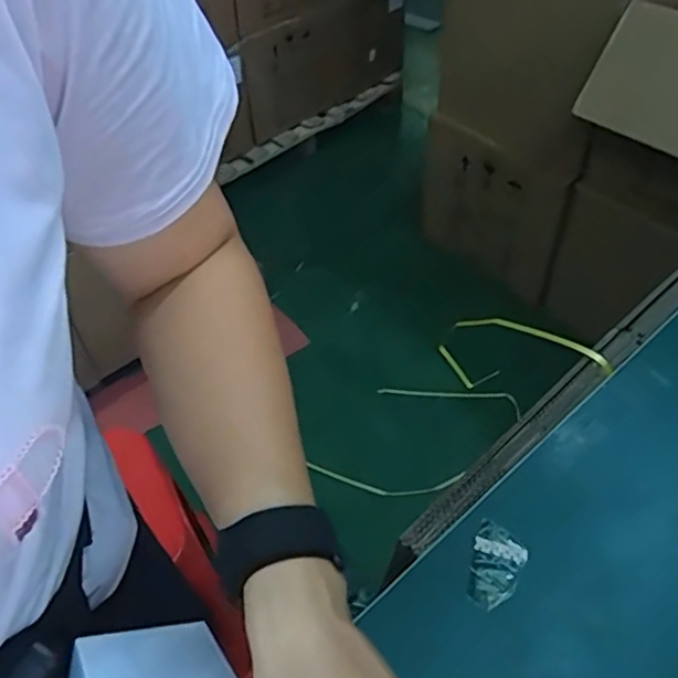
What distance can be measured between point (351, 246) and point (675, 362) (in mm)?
1722

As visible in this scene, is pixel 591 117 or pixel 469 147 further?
pixel 469 147

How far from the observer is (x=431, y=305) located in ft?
7.418

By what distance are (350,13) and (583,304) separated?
4.543 ft

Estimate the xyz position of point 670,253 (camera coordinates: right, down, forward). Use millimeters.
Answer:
(709, -183, 1380)

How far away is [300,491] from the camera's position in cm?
30.9

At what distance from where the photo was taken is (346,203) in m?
2.412

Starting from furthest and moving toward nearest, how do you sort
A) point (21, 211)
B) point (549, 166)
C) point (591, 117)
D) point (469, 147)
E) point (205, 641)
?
point (469, 147) → point (549, 166) → point (591, 117) → point (205, 641) → point (21, 211)

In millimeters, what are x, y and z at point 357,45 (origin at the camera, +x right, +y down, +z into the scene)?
(66, -1065, 2346)

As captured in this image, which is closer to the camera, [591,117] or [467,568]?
[467,568]

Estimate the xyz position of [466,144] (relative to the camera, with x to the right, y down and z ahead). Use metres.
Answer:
(0.341, -0.522, 1.728)

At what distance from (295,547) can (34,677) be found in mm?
162

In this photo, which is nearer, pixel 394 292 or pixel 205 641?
pixel 205 641

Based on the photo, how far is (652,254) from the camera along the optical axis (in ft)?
4.679

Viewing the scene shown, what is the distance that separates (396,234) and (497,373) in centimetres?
92.6

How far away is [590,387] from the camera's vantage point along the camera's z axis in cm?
70.0

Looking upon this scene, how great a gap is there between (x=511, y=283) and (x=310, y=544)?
5.663 feet

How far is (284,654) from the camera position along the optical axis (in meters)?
0.260

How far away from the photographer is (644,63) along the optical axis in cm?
119.6

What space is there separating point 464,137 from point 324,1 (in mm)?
943

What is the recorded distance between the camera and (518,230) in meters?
1.700

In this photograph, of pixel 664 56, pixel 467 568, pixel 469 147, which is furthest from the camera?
pixel 469 147

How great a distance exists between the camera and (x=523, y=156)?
157.9 cm
